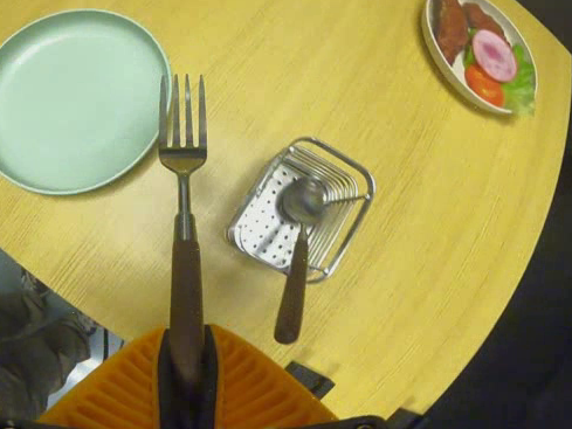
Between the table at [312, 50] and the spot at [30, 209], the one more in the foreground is the spot at [30, 209].
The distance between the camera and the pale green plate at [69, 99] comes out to 31 centimetres.
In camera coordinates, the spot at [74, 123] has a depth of 31 centimetres.
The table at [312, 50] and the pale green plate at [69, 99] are 26 centimetres apart.
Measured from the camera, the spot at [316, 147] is 37 centimetres away.
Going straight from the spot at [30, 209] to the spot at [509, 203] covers 54 centimetres.
